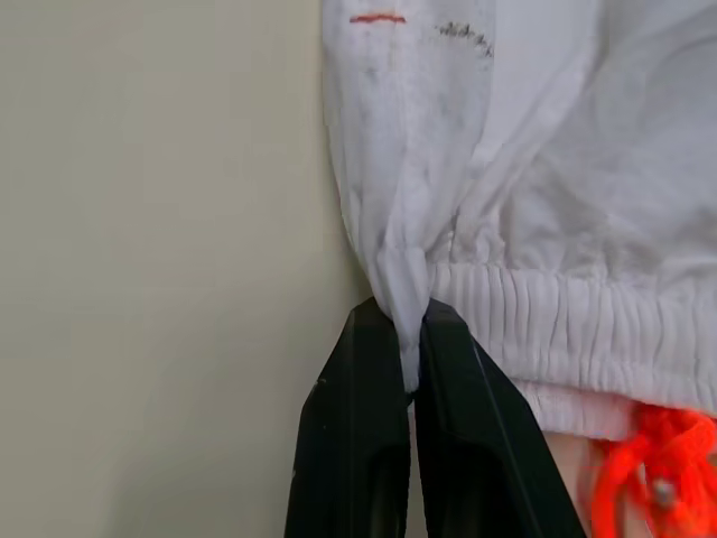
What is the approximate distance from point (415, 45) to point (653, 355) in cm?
7.9

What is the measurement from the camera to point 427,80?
0.290 ft

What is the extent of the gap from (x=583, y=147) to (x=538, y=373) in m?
0.05

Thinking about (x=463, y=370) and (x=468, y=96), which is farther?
(x=468, y=96)

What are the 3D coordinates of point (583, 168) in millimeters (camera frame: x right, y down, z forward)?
(50, -22, 96)

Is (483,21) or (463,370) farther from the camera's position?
(483,21)

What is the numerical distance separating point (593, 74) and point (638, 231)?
0.04m

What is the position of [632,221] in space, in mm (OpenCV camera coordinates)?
(59, -10, 93)

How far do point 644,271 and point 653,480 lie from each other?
0.146 feet

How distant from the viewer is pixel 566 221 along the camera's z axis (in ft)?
0.31

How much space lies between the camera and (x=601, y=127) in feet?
0.32

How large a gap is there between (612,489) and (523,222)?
0.06 m

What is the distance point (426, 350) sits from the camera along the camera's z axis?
7.0 cm

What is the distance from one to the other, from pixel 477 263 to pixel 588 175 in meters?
0.03

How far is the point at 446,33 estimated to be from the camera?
0.298 feet

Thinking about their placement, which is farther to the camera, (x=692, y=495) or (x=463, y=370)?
(x=692, y=495)

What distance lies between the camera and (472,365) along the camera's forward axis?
0.07 metres

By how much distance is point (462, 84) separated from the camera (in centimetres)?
9.2

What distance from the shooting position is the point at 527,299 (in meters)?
0.09

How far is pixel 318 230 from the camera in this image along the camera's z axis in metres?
0.10

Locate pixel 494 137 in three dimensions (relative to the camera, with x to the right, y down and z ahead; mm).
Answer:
(31, -29, 97)
